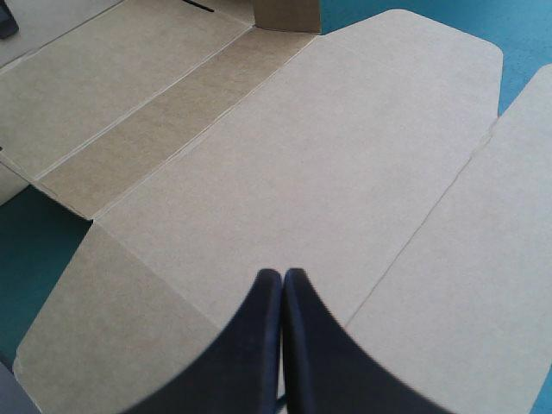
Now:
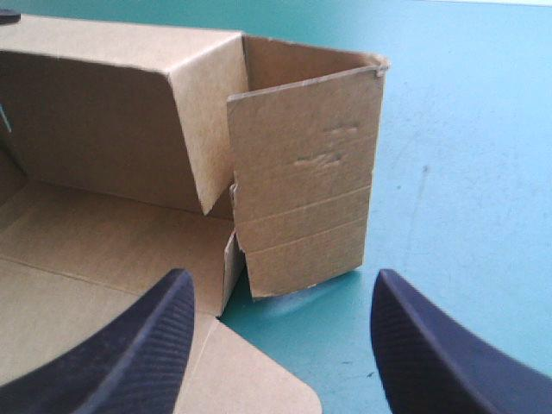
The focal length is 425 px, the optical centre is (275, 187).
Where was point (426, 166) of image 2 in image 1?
out of view
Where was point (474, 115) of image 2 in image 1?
out of view
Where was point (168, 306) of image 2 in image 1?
on the gripper
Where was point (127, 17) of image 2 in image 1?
out of view
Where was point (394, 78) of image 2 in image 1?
out of view
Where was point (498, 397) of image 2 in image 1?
on the gripper
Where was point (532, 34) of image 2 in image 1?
out of view
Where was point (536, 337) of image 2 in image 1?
out of view
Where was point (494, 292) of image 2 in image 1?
out of view
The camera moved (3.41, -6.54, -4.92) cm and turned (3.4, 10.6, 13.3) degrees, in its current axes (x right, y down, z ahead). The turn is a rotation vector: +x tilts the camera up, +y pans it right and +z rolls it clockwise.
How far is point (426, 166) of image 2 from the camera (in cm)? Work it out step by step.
Same point in image 1: out of view, so can't triangulate
Estimated depth: about 43.9 cm
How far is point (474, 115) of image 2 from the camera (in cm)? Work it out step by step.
Same point in image 1: out of view, so can't triangulate
Estimated depth: about 48.3 cm
